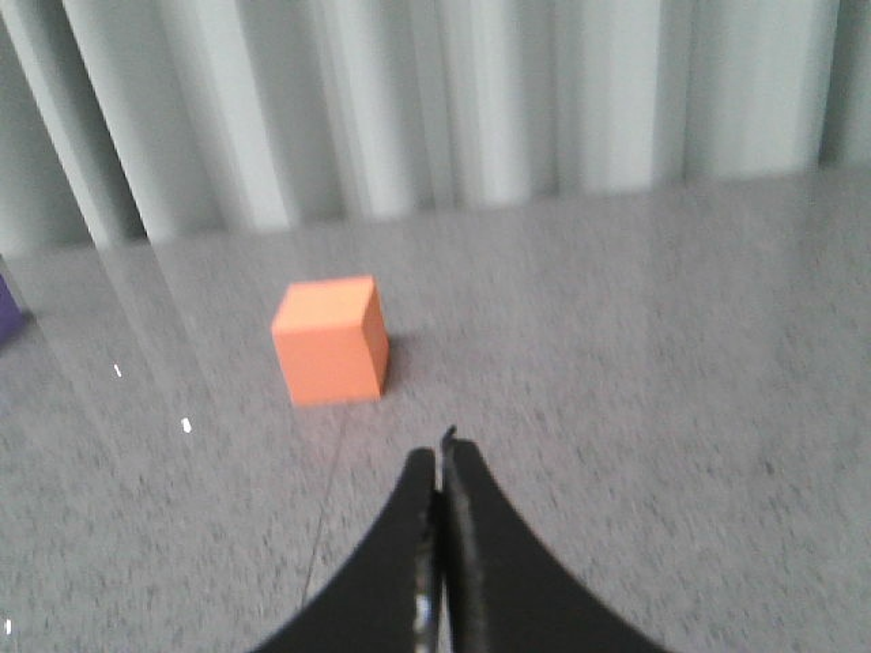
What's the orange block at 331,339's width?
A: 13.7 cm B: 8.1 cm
B: 8.1 cm
